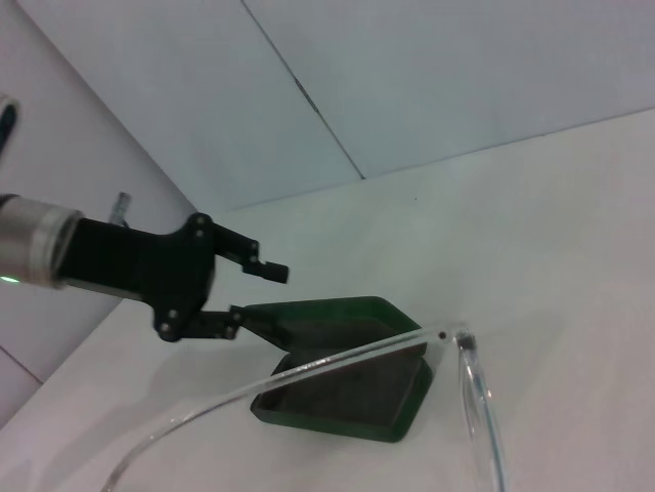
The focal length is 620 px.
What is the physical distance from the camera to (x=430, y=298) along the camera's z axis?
0.531 metres

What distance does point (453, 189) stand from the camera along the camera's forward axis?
2.115ft

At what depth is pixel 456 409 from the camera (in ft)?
1.393

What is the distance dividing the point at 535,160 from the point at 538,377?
0.857 ft

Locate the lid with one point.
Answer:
(334, 321)

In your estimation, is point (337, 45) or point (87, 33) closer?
point (337, 45)

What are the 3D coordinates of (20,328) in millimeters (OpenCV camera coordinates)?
(-450, 116, 899)

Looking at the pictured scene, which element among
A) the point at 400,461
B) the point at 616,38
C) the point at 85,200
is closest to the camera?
the point at 400,461

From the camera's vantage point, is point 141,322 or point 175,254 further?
point 141,322

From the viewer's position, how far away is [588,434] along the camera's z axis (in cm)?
35.4

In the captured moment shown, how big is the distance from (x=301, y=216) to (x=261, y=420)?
13.61 inches

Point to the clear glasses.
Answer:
(338, 360)

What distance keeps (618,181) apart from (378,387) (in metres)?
0.255

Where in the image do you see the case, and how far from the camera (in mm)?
(349, 395), 478 mm

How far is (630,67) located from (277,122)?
412mm

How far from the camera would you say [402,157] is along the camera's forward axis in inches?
27.98

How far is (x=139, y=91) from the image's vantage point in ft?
2.931

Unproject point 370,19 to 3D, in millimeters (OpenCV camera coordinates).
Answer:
(35, -218, 598)

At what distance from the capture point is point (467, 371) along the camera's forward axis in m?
0.445

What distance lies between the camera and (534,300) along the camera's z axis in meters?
0.460

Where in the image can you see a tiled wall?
[429,73]
